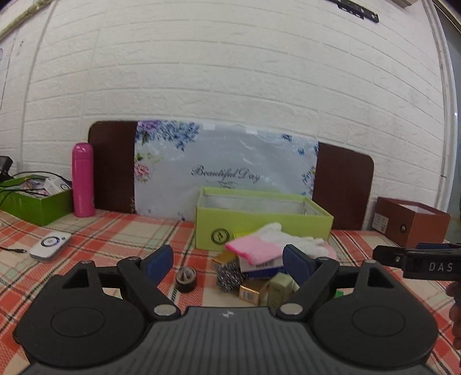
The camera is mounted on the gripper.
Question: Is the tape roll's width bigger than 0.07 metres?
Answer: No

